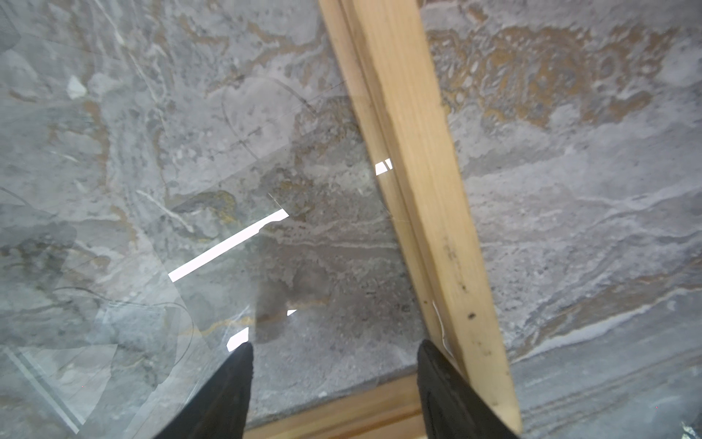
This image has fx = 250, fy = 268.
**Camera-to-pixel (515, 274) range, in centimetres? Tell me briefly.**
The depth is 9.5 cm.

**Quick one: depth of pixel (198, 335), in centimetres? Tell me briefly.**
Pixel (198, 335) sits about 10.2 cm away.

**Depth check: which is nearer the camera, pixel (534, 134) or pixel (347, 342)? Tell me briefly.**
Pixel (534, 134) is nearer the lens.

**How far into the scene is pixel (98, 184), counting from the camera, in centimetres? Tell me briefly.**
Estimated at 8.6 cm.

**Looking at this photo, what's the depth of pixel (515, 424), in centimetres? Tell me briefly.**
9.5 cm from the camera.

**How far does pixel (612, 387) lie from the point of view of this shot, in centimetres? Tell me briefly.**
11.0 cm from the camera.

